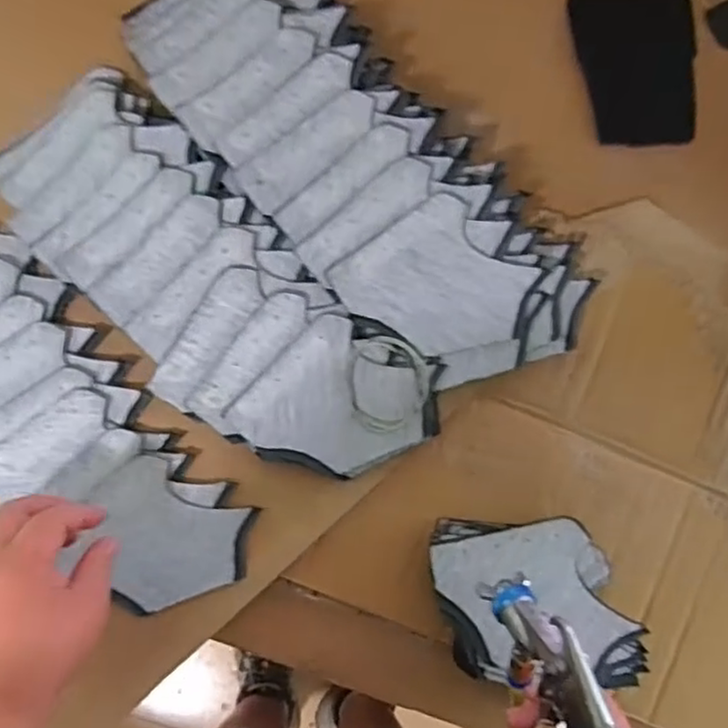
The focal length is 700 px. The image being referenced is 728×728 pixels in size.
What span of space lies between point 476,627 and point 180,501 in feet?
0.73

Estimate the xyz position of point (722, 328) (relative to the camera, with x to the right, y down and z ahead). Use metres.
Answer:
(0.271, -0.023, 0.522)

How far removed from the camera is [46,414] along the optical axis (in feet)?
1.64

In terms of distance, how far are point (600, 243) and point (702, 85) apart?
159mm

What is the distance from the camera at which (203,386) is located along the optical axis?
0.48 m

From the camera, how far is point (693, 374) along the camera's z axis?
20.38 inches

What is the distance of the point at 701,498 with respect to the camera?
501 mm

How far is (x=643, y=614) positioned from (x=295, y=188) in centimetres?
39.2

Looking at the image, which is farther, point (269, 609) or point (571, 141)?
point (571, 141)

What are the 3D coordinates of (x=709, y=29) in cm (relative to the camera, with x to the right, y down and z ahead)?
(27.3, -25.6, 57.6)

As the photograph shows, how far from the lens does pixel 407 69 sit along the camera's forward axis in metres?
0.58

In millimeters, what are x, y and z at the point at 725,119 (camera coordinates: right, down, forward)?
(281, -184, 558)

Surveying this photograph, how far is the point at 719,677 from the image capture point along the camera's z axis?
19.18 inches

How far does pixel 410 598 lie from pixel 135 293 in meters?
0.28

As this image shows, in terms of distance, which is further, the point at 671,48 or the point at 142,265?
the point at 671,48

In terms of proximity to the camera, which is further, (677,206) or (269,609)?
(677,206)

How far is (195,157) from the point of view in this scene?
1.648 feet

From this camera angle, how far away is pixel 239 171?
1.625 feet

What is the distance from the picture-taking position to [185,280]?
489 millimetres

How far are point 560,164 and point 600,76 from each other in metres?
0.08

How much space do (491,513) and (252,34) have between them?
371 mm
